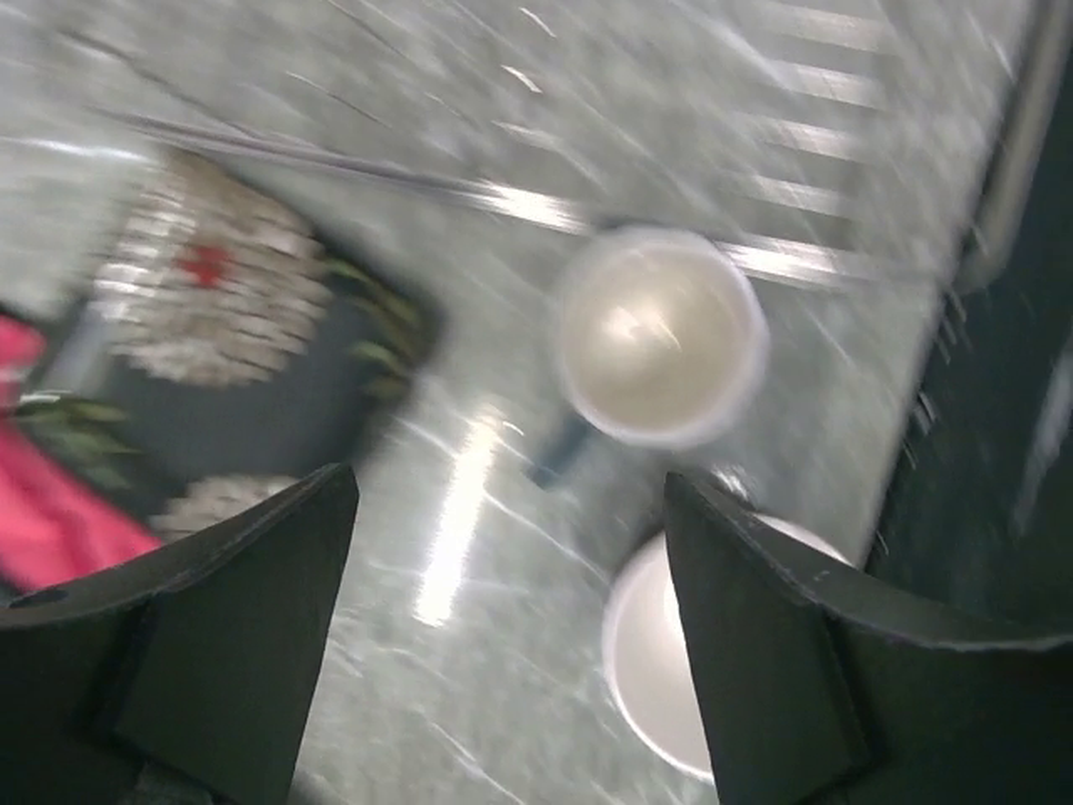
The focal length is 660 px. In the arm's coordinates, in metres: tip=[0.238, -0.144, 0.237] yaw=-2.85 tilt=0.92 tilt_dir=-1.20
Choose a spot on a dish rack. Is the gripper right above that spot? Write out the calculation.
Dish rack: at (728, 121)
Going straight down, the gripper lands at: (566, 451)
Offset right in the image: about 0.088 m
Offset up in the image: about 0.186 m
Image right, in the arm's axes = (cos(yaw), sin(yaw)) = (cos(-2.85), sin(-2.85)) = (-0.958, -0.287)
Image up, in the arm's axes = (-sin(yaw), cos(yaw)) = (0.287, -0.958)
Move = offset right * image right + offset up * image up = 0.088 * (-0.958, -0.287) + 0.186 * (0.287, -0.958) = (-0.031, -0.203) m
Target = tip + move = (0.238, -0.144) + (-0.031, -0.203) = (0.207, -0.347) m
Length of the move = sqrt((-0.031)^2 + (-0.203)^2) = 0.205 m
Lined up (within 0.02 m)? 0.205 >= 0.02, so no
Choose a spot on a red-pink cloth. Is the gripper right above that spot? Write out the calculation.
Red-pink cloth: at (61, 535)
Going straight down, the gripper lands at: (566, 451)
Offset right in the image: about -0.296 m
Offset up in the image: about -0.055 m
Image right, in the arm's axes = (cos(yaw), sin(yaw)) = (cos(-2.85), sin(-2.85)) = (-0.958, -0.287)
Image up, in the arm's axes = (-sin(yaw), cos(yaw)) = (0.287, -0.958)
Move = offset right * image right + offset up * image up = -0.296 * (-0.958, -0.287) + (-0.055) * (0.287, -0.958) = (0.268, 0.138) m
Target = tip + move = (0.238, -0.144) + (0.268, 0.138) = (0.506, -0.006) m
Length of the move = sqrt(0.268^2 + 0.138^2) = 0.301 m
Lined up (within 0.02 m)? 0.301 >= 0.02, so no
